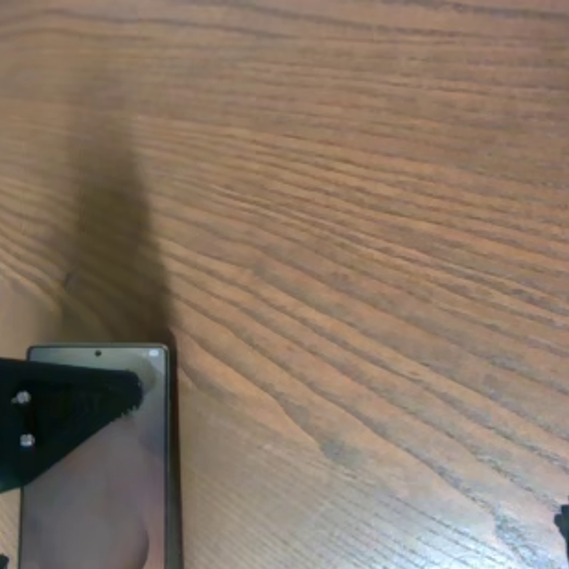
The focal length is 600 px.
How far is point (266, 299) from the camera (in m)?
0.301
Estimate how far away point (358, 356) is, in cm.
26.5
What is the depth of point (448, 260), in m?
0.243
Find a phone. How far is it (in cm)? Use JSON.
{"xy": [98, 536], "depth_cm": 31.2}
